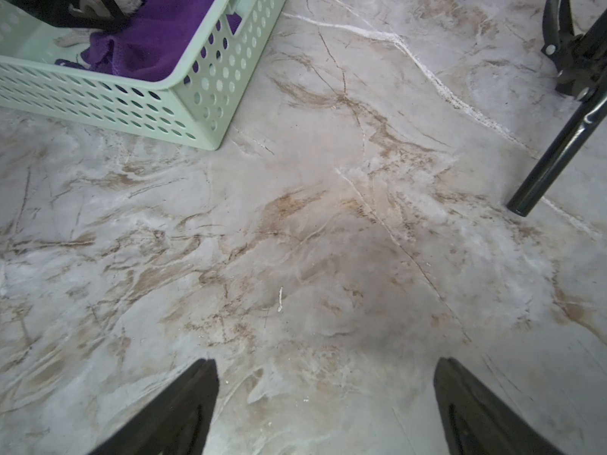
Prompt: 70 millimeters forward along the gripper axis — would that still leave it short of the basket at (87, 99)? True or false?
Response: true

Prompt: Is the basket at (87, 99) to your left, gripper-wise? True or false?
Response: true

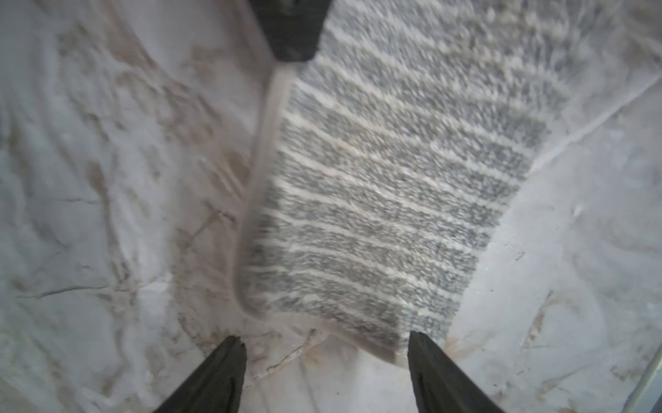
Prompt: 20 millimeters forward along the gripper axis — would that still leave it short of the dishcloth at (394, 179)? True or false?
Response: true

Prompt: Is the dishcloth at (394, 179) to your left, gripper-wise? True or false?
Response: false

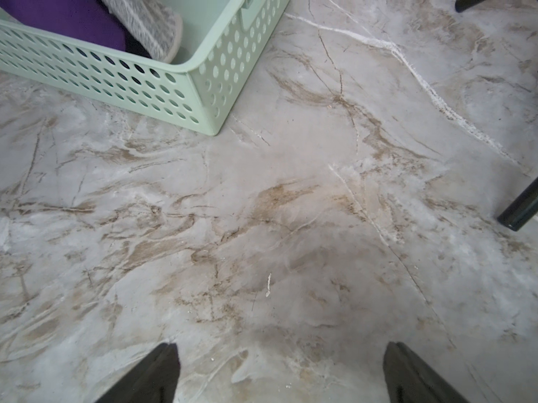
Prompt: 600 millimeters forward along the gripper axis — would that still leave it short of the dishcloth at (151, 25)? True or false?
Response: false

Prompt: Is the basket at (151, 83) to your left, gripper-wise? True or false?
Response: true

